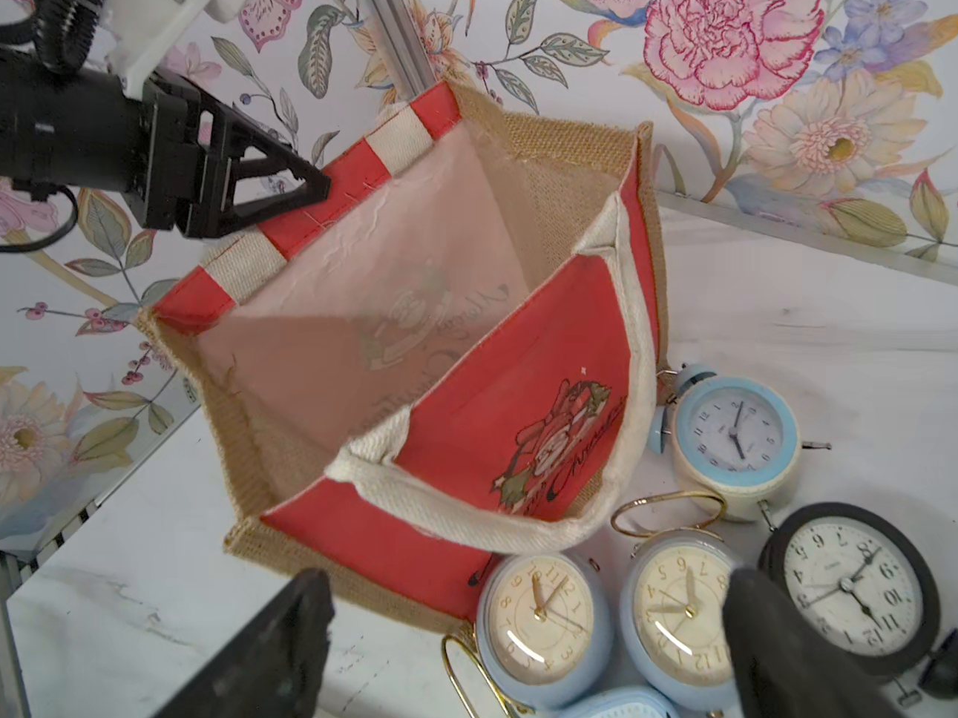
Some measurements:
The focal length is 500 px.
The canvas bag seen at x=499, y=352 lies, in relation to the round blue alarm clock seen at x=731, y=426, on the left side of it in the image.
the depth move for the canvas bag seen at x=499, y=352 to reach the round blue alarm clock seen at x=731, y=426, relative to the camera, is farther
